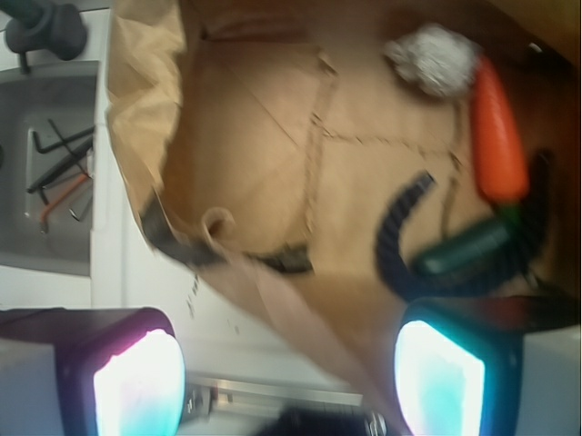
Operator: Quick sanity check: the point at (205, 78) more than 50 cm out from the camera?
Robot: no
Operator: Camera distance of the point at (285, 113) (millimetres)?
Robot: 212 mm
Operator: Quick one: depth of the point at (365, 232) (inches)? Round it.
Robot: 8 in
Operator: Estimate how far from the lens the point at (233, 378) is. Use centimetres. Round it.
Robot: 22 cm
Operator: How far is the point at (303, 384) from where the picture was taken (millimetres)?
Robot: 218 mm
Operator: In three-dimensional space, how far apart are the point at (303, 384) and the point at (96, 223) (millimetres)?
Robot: 206 mm
